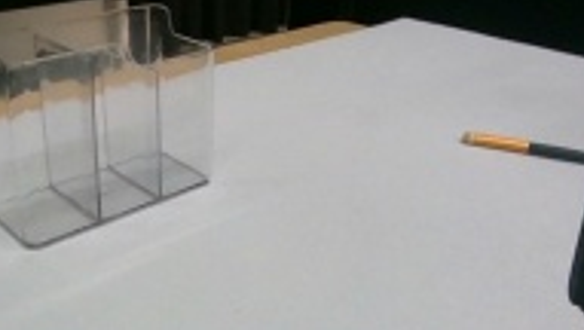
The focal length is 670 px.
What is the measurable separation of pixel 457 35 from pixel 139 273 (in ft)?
1.800

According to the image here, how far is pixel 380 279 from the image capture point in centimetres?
33.7

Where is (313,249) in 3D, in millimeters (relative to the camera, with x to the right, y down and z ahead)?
(10, 44, 356)

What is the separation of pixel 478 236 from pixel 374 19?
54.74 inches

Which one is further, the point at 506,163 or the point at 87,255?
the point at 506,163

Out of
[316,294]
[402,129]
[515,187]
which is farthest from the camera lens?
[402,129]

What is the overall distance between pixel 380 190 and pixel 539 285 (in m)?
0.110

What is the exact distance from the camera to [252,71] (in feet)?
2.017

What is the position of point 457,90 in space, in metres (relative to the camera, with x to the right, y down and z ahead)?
(0.140, -0.065, 0.603)

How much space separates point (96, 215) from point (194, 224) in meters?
0.054

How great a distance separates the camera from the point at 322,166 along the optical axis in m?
0.447

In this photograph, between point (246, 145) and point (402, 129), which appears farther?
point (402, 129)

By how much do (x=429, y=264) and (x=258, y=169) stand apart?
0.437ft

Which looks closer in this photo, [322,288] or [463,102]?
[322,288]

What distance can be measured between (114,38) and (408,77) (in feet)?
1.036

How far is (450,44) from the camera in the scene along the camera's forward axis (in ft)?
2.398

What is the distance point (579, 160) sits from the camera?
47.9 centimetres

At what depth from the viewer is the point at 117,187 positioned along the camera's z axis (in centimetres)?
36.0

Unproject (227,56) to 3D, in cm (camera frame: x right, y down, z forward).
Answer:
(-7.1, -11.8, 71.7)

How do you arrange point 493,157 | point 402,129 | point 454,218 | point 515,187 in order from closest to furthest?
point 454,218
point 515,187
point 493,157
point 402,129

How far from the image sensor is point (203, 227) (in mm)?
367

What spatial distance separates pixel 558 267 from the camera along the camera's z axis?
35.9 centimetres

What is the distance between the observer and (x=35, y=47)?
1.162 ft
